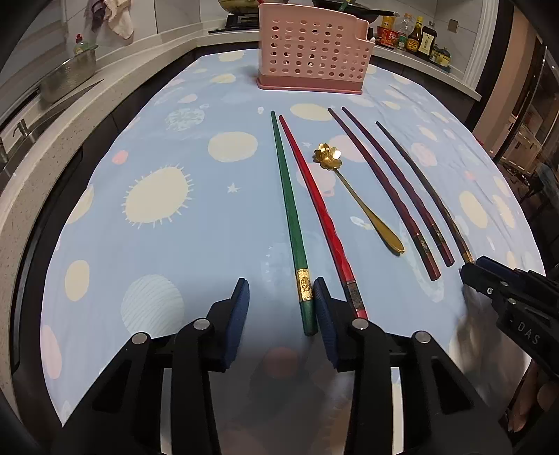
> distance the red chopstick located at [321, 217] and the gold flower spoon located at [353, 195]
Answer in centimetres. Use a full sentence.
The 3D distance between the red chopstick located at [321, 217] and the gold flower spoon located at [353, 195] comes to 3.9 cm.
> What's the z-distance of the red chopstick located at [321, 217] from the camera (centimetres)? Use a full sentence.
Along the camera's viewing axis, the red chopstick located at [321, 217] is 15.4 cm out.
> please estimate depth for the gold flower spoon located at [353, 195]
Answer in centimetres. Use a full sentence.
The gold flower spoon located at [353, 195] lies at roughly 17.0 cm from the camera.
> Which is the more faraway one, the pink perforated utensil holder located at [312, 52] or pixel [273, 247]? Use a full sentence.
As for the pink perforated utensil holder located at [312, 52] and pixel [273, 247], the farther away is the pink perforated utensil holder located at [312, 52].
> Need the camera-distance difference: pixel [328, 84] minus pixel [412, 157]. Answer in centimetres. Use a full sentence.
From the camera, pixel [328, 84] is more distant than pixel [412, 157] by 7.8 cm.
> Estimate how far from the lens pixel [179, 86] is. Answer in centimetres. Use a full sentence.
Pixel [179, 86] has a depth from the camera of 29.2 cm.
